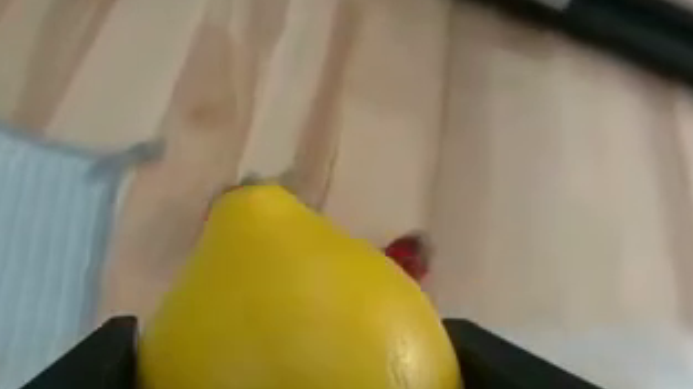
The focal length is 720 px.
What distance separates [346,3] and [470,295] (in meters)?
0.20

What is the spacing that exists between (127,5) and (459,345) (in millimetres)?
321

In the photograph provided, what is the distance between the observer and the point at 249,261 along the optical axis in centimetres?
8.9

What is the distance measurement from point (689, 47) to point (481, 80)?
0.18m

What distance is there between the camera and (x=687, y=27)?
1.766 ft

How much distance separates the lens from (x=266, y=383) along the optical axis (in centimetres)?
8.1

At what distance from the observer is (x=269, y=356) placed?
8.2 cm

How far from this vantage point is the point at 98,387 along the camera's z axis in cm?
7.7

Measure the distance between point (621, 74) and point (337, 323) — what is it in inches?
18.42

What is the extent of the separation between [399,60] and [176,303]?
352mm

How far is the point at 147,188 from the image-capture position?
30.7cm

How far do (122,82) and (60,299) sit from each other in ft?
0.40

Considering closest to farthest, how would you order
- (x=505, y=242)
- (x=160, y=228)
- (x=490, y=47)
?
(x=160, y=228) < (x=505, y=242) < (x=490, y=47)

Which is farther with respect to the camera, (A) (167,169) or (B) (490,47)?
(B) (490,47)

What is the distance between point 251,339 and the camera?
0.08 meters

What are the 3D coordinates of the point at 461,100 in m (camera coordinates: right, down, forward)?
(0.063, -0.053, 0.426)

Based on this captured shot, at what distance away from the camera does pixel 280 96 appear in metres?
0.37

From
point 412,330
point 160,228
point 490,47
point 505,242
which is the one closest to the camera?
point 412,330

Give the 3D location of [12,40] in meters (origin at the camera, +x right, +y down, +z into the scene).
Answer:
(-0.158, -0.073, 0.325)

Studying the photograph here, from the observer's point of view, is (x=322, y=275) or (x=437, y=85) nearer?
(x=322, y=275)

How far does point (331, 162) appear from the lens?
35.9 centimetres

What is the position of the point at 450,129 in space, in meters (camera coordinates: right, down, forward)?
(0.055, -0.035, 0.408)

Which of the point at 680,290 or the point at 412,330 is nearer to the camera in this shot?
the point at 412,330
